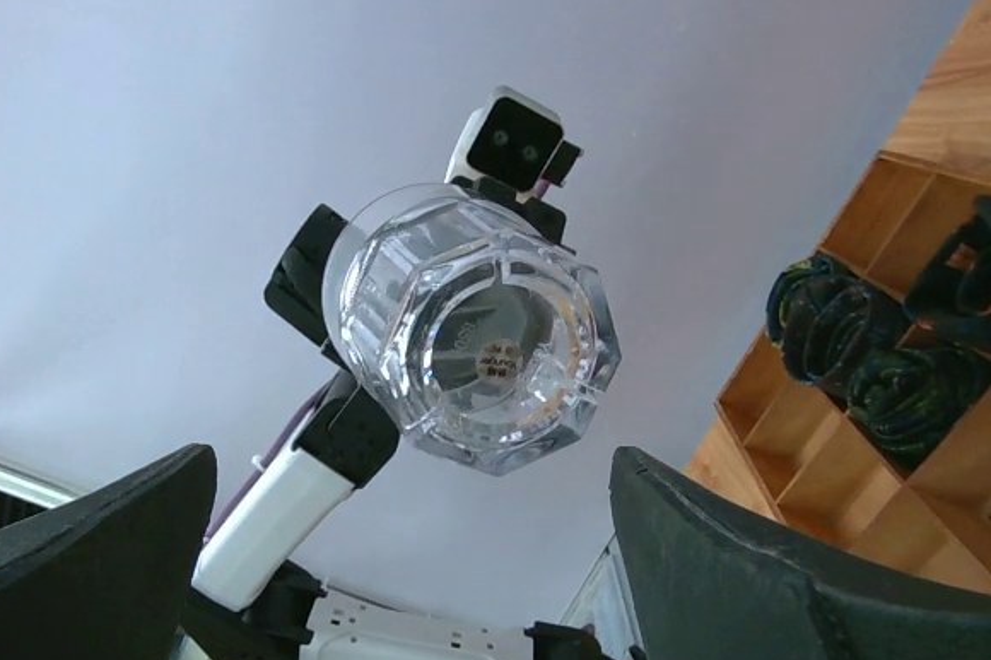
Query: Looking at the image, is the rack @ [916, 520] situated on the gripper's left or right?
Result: right
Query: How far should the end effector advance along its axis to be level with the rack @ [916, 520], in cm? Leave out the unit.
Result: 10.7
